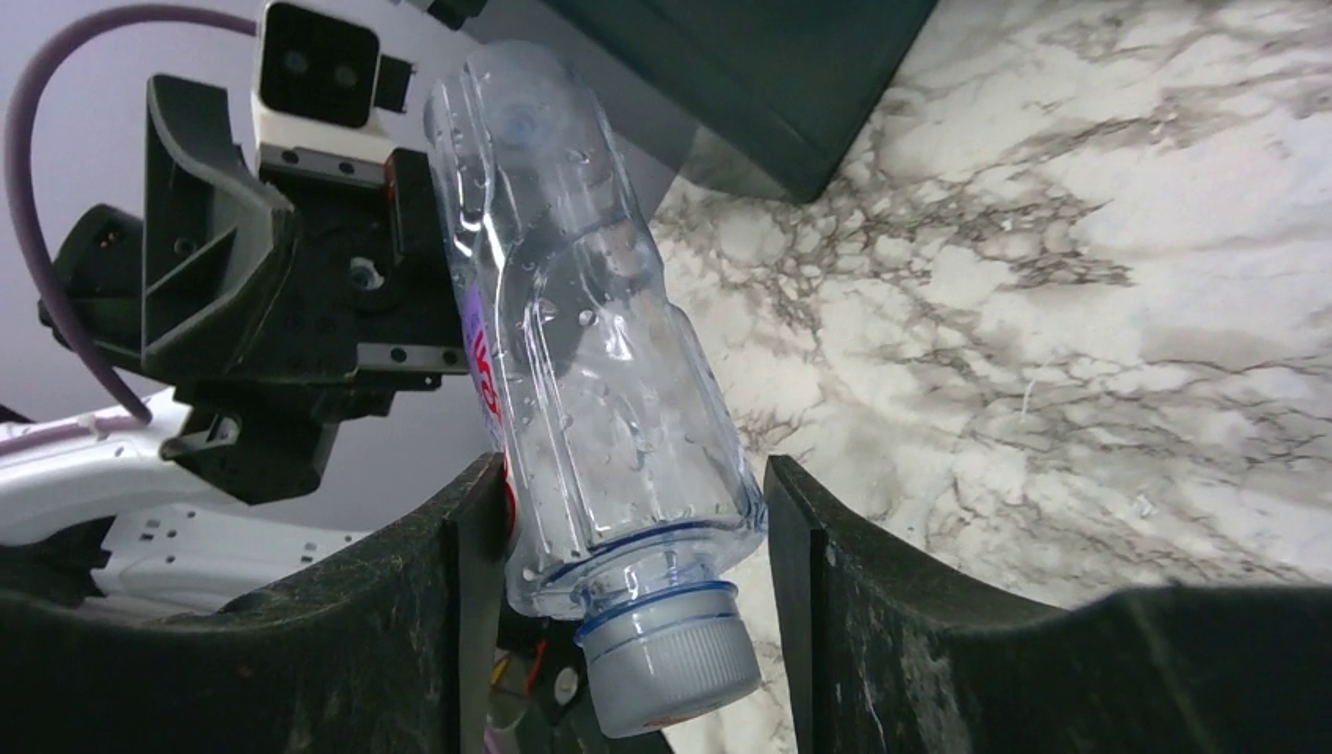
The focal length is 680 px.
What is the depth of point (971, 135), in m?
0.473
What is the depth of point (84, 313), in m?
0.272
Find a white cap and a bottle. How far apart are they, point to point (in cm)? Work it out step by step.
White cap: pixel (673, 663), depth ≈ 11.4 cm
Bottle: pixel (640, 506), depth ≈ 12.0 cm
Gap across the image ≈ 2.6 cm
Depth gap = 12.0 - 11.4 = 0.6 cm
Total distance = √(gap across the image² + depth gap²) = √(2.6² + 0.6²) = 2.7 cm
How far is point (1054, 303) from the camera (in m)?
0.372
